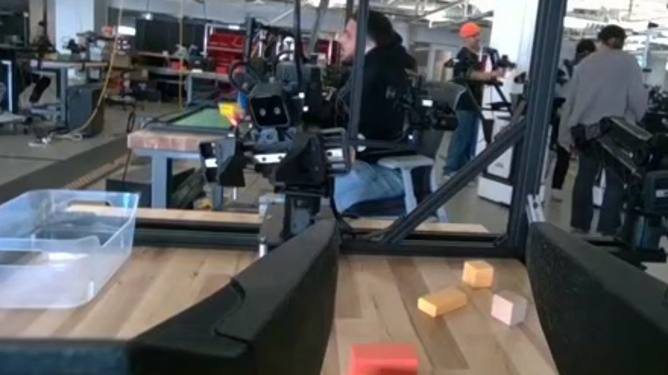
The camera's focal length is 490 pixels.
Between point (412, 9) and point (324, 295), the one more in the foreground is point (324, 295).
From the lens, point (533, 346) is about 21.3 in away.
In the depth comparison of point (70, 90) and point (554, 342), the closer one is point (554, 342).
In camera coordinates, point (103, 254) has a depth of 24.2 in.
